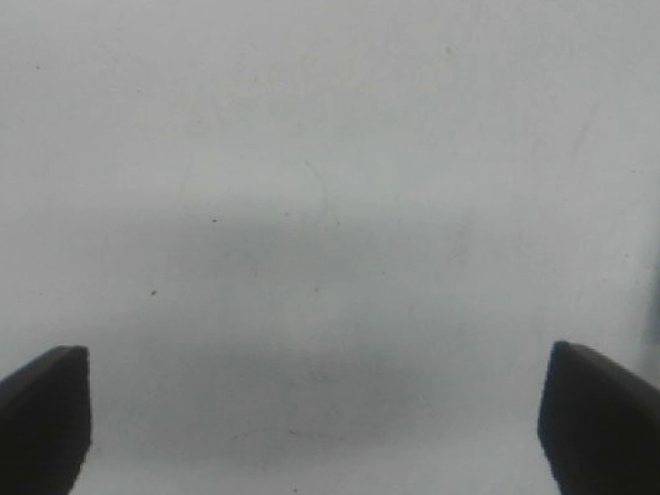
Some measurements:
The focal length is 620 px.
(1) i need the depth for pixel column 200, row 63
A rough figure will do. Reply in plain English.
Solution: Pixel column 200, row 63 lies at roughly 8 in from the camera.
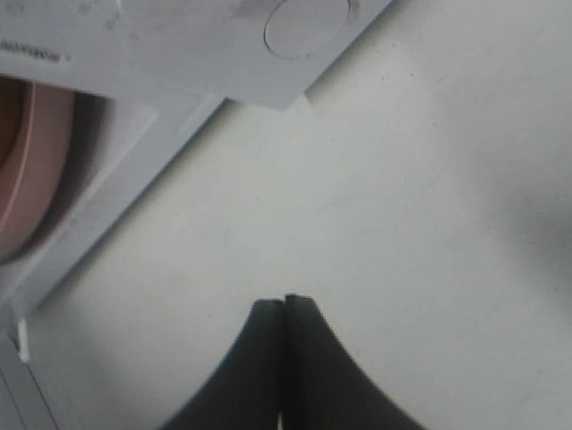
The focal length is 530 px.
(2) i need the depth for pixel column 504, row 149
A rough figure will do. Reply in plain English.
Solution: Pixel column 504, row 149 lies at roughly 8 in from the camera.
